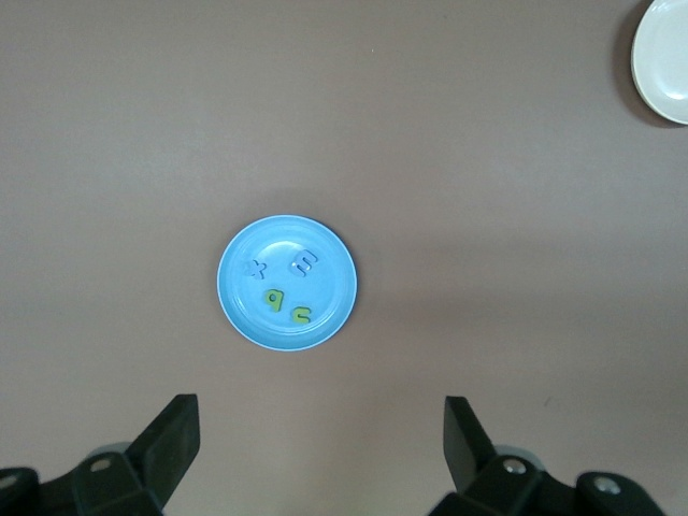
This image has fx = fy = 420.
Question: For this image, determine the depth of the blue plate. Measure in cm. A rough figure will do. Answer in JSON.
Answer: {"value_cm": 62}

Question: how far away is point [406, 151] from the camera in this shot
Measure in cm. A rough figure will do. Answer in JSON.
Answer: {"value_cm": 60}

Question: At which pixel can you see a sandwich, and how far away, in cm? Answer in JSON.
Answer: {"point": null, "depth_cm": null}

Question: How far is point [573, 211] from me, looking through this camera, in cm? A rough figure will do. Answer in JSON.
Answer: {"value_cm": 62}

